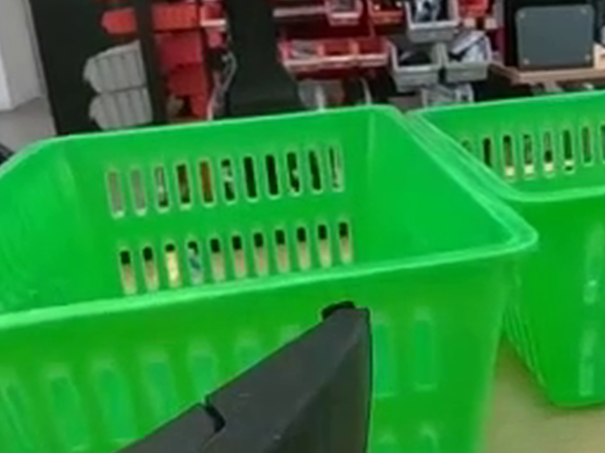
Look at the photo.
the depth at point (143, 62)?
8.9 ft

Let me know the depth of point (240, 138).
0.9 ft

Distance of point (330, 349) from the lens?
0.3 ft

